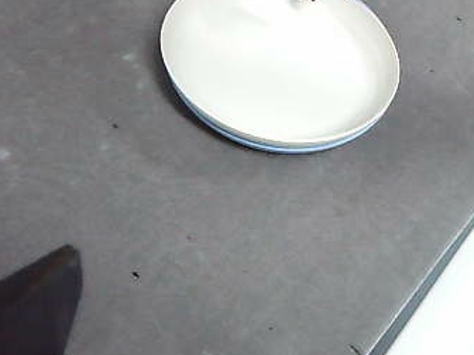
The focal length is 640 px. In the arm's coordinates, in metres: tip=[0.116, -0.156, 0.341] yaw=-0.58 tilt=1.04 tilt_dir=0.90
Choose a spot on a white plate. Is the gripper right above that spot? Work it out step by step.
White plate: at (289, 73)
Going straight down, the gripper lands: below the image
Gap right in the image ≈ 0.017 m
Gap up in the image ≈ 0.312 m
Image right, in the arm's axes = (cos(yaw), sin(yaw)) = (cos(-0.58), sin(-0.58)) = (0.836, -0.548)
Image up, in the arm's axes = (-sin(yaw), cos(yaw)) = (0.548, 0.836)
Move = gap right * image right + gap up * image up = 0.017 * (0.836, -0.548) + 0.312 * (0.548, 0.836) = (0.185, 0.252) m
New position = tip + move = (0.116, -0.156) + (0.185, 0.252) = (0.301, 0.096) m
Length of the move = sqrt(0.185^2 + 0.252^2) = 0.313 m
Lined up (within 0.02 m)? 0.313 >= 0.02, so no
